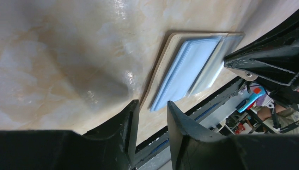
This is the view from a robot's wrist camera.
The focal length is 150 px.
If we only count the gripper's forward direction, how far is the holder seen at (163, 67) from the fingertips?
2.6 cm
If you want to line up with the holder seen at (163, 67), is it a left or a right move?
right
